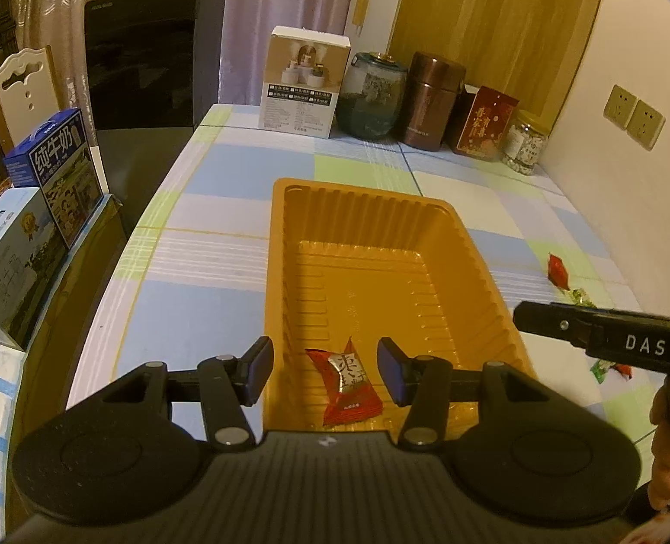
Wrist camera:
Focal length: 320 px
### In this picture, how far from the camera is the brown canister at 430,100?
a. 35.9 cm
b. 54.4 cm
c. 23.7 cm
b

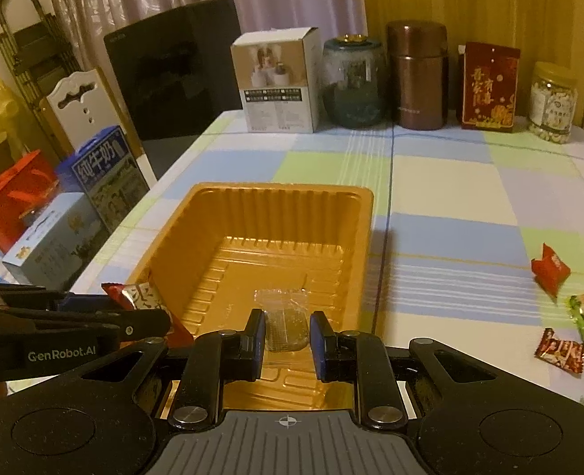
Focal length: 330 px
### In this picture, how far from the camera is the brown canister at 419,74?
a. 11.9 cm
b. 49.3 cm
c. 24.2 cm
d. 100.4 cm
b

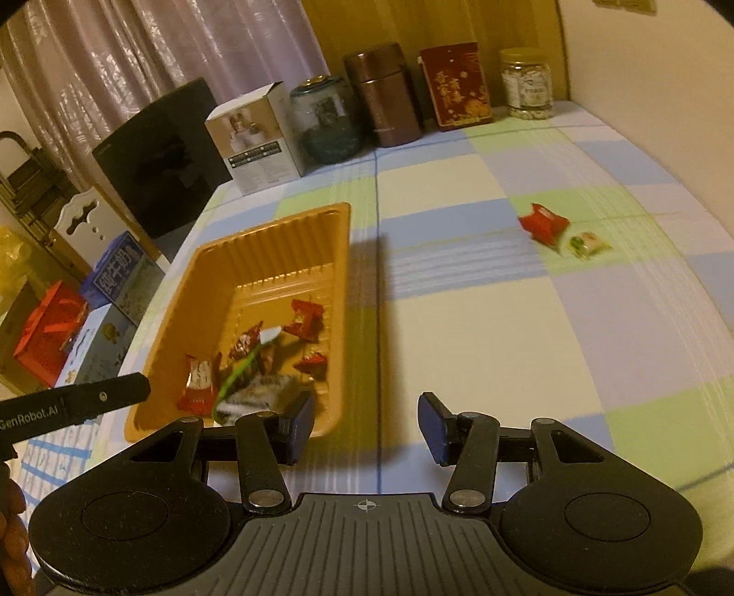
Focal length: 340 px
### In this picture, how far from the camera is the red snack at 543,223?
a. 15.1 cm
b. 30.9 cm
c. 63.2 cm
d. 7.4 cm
b

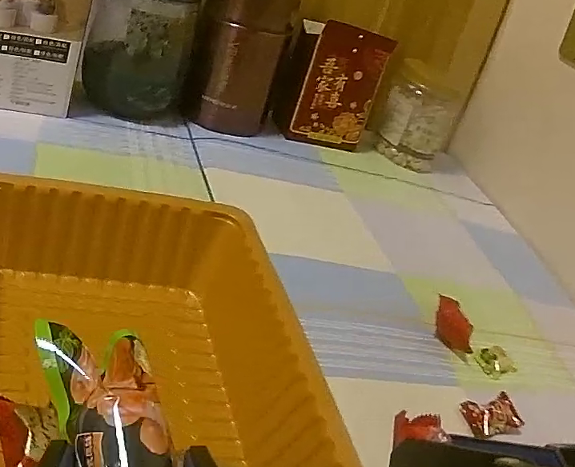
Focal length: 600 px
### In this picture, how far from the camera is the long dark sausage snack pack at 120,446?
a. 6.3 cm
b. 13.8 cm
b

